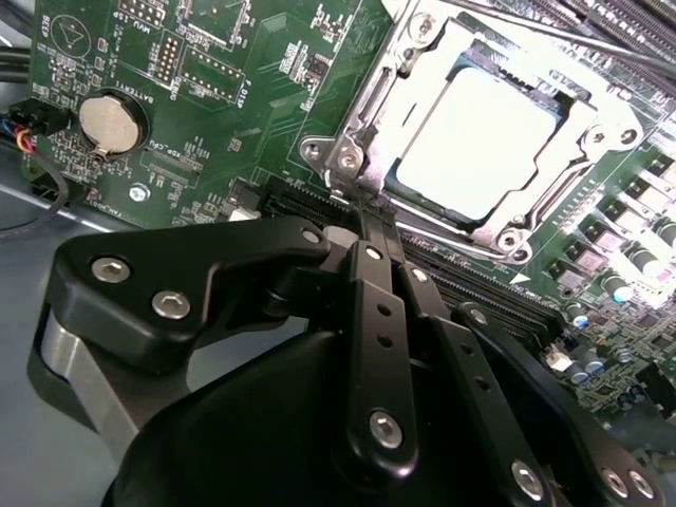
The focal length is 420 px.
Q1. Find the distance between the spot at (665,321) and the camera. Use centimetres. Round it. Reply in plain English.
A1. The camera is separated from the spot at (665,321) by 19 centimetres.

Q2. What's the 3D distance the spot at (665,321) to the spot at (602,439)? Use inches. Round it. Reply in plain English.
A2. Straight-line distance, the spot at (665,321) to the spot at (602,439): 5 inches.

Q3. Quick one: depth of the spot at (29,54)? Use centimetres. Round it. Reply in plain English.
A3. Along the camera's viewing axis, the spot at (29,54) is 15 centimetres out.

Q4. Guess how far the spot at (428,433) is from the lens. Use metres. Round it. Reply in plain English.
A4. The camera sees the spot at (428,433) at a depth of 0.08 metres.

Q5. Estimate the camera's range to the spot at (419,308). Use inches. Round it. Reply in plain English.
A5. The spot at (419,308) sits 4 inches from the camera.

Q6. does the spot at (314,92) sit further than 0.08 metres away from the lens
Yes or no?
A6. yes

